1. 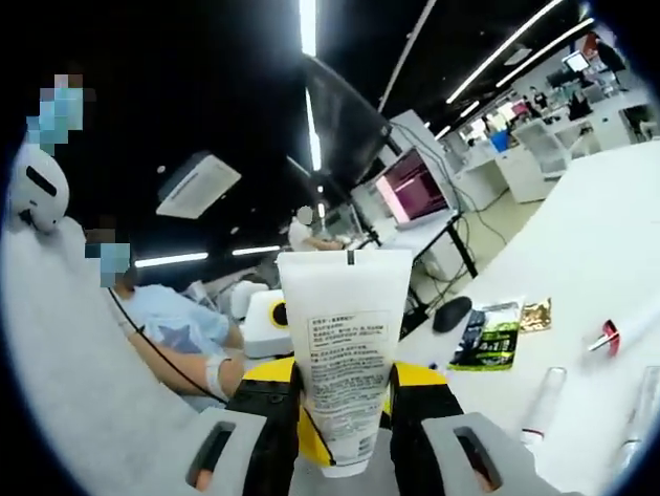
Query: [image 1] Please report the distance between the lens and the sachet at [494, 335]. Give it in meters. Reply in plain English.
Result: The sachet at [494, 335] sits about 0.26 metres away.
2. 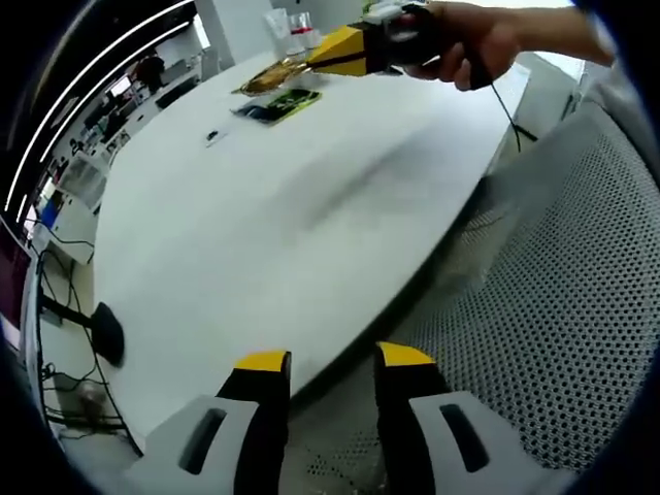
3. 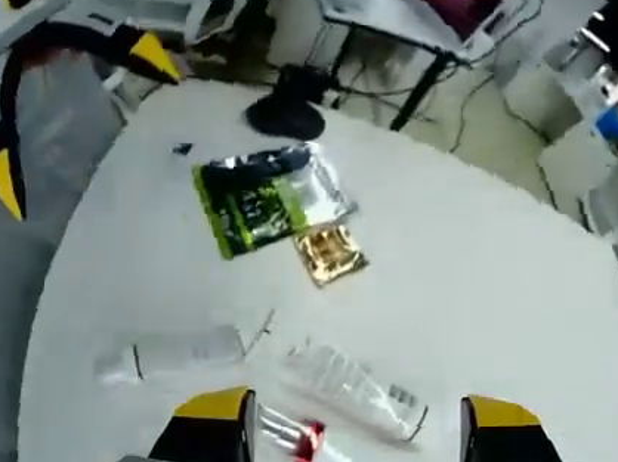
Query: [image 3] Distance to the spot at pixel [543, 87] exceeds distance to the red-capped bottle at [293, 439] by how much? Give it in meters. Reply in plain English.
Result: By about 2.08 metres.
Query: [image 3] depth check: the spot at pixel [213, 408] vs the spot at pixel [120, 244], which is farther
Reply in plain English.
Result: The spot at pixel [120, 244] sits farther back.
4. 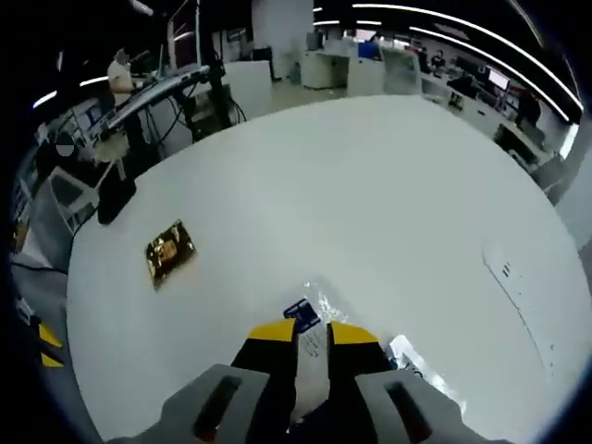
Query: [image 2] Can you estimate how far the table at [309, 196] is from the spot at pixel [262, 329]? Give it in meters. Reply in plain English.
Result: 0.12 metres
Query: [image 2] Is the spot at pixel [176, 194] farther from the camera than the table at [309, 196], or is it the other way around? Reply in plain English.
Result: The spot at pixel [176, 194] is farther.
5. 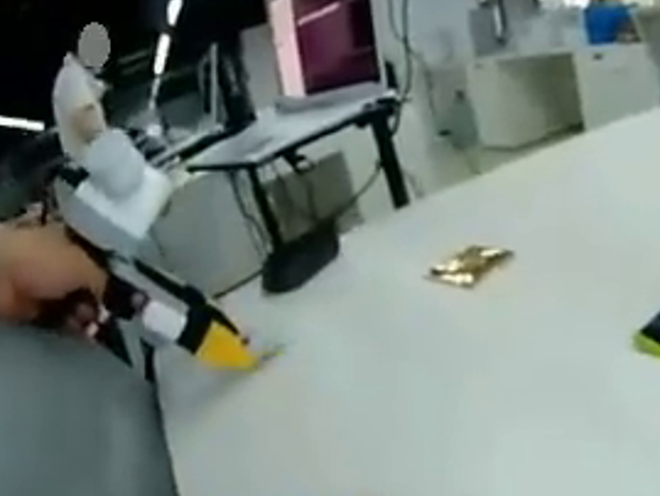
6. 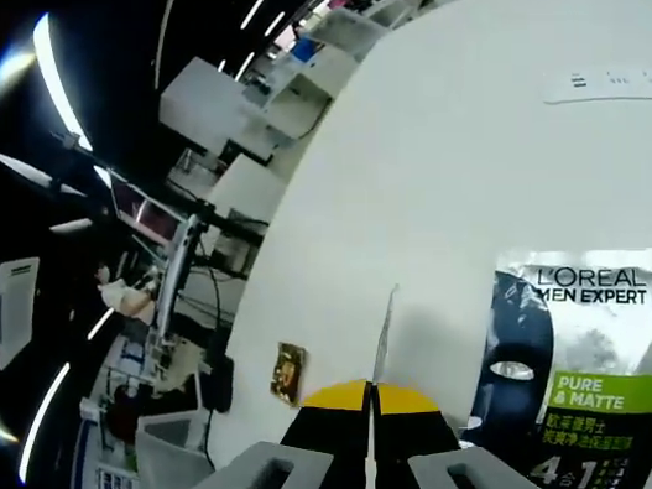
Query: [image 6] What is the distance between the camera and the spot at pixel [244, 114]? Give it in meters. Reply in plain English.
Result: Depth: 3.64 metres.
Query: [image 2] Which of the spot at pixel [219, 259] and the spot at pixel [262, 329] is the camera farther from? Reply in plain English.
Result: The spot at pixel [219, 259].
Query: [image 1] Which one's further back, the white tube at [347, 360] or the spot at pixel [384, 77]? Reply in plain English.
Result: The spot at pixel [384, 77] is the farther one.
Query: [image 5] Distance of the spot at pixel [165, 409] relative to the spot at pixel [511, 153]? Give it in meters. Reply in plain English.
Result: roughly 3.47 metres
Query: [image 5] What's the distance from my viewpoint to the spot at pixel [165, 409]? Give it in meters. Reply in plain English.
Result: About 0.40 metres.
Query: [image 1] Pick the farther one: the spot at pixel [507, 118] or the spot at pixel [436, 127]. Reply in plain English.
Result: The spot at pixel [436, 127] is the farther one.
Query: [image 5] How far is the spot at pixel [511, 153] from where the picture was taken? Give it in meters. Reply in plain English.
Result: I'd say 3.47 metres.
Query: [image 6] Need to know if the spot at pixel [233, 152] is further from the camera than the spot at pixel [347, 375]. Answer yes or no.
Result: Yes
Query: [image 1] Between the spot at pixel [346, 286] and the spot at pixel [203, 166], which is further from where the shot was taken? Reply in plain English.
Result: The spot at pixel [203, 166] lies farther out.
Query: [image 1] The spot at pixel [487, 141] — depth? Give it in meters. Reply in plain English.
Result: Its depth is about 2.14 metres.
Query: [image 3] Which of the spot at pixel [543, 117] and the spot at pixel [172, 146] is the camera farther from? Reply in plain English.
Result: The spot at pixel [543, 117] is the more distant one.
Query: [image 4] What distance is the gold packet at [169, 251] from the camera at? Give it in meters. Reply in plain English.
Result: 0.17 metres.
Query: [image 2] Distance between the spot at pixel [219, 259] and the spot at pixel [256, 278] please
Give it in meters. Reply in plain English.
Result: About 0.05 metres apart.
